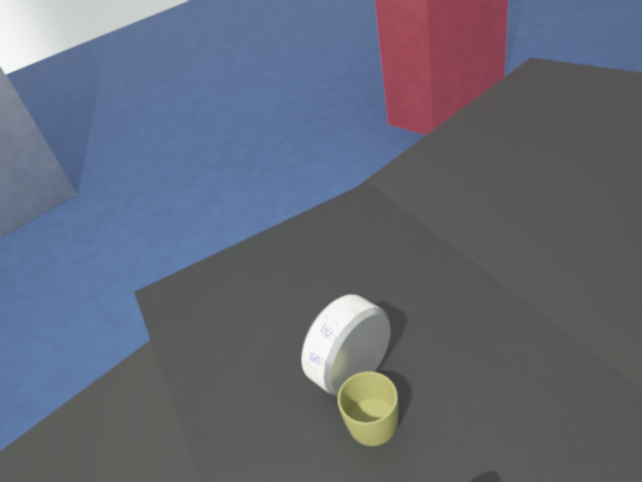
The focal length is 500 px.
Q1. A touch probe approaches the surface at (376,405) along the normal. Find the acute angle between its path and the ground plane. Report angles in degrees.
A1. Roughly 88°

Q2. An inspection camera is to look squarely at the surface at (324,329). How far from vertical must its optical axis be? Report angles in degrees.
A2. Roughly 26°

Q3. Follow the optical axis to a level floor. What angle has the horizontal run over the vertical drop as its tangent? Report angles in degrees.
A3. Roughly 51°

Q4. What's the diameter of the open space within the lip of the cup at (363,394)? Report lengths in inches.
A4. Roughly 1.8 inches

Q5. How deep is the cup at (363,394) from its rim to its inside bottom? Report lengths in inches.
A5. Roughly 1.4 inches

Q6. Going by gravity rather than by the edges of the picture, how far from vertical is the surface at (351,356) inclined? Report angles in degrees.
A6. Roughly 0°

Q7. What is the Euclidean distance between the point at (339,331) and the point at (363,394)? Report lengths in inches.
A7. Roughly 2.8 inches

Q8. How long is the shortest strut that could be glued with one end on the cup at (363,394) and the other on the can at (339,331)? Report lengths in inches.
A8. Roughly 0.2 inches

